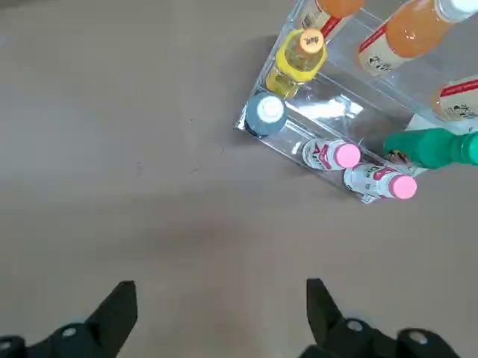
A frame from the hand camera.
Toward which side of the frame must the orange bottle seen at (415, 30) be moved to get to the paler yellow bottle seen at (301, 55)? Say left or right.
Left
Quick question: up or down in the image to get the gripper closer to the orange bottle seen at (415, 30)?
Up
Would a 32 centimetres advance along the gripper axis move the fingertips beyond the level of the orange bottle seen at (415, 30)?
Yep
